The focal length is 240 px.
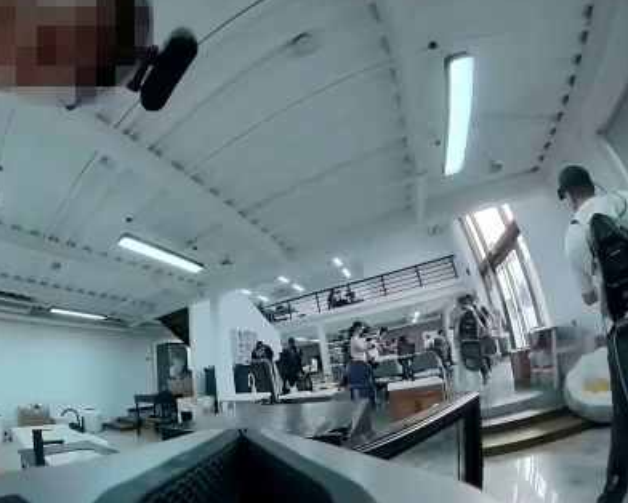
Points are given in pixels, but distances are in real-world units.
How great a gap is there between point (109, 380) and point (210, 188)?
4576 millimetres

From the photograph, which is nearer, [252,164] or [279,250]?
[252,164]

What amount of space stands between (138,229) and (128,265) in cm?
94.3

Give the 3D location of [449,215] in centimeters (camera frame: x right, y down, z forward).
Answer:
(175.4, -50.8, 319.3)

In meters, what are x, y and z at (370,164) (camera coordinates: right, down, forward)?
(0.579, -0.874, 2.526)

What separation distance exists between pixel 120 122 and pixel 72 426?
323.7 cm

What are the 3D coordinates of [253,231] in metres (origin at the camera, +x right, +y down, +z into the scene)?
(-0.700, -0.253, 2.874)

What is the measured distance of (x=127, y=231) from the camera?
2.356 metres

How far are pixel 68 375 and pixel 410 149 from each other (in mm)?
6454

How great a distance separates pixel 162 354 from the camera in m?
3.648

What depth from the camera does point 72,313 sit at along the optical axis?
3.037m

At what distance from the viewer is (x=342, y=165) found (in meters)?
2.468

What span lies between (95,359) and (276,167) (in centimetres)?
500.9

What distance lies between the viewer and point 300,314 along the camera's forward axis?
5.068 m

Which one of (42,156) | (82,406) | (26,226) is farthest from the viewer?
(82,406)

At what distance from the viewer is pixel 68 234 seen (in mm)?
1989

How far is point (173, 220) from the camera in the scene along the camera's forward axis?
247.9 cm

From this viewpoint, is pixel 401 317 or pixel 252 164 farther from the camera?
pixel 401 317

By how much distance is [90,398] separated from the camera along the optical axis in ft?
9.442

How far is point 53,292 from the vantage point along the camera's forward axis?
2.657 m

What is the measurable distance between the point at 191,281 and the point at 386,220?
3.243 metres

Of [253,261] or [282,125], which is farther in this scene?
[253,261]

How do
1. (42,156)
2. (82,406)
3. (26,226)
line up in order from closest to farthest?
(42,156)
(26,226)
(82,406)
